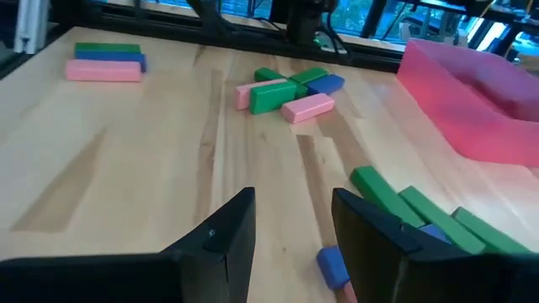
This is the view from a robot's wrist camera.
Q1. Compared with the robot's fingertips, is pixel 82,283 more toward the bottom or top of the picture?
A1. Bottom.

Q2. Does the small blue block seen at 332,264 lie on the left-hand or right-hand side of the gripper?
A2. Right.

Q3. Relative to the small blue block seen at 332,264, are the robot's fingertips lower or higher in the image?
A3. Higher.

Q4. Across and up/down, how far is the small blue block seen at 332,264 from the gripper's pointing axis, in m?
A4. Right by 0.027 m, then down by 0.081 m.

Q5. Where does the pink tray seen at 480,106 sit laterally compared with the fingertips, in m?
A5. Right by 0.229 m.

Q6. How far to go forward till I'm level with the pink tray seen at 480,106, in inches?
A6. 8.8 in.

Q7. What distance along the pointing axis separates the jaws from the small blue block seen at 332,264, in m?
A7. 0.051 m.

